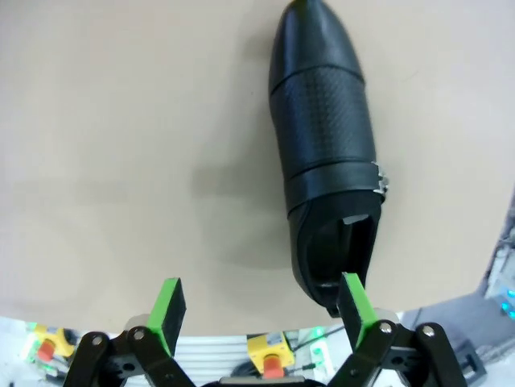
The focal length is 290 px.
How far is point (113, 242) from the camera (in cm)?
29.7
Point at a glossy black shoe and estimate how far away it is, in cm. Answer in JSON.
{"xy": [335, 185], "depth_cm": 19.8}
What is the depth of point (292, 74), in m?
0.209
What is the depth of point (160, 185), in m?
0.277
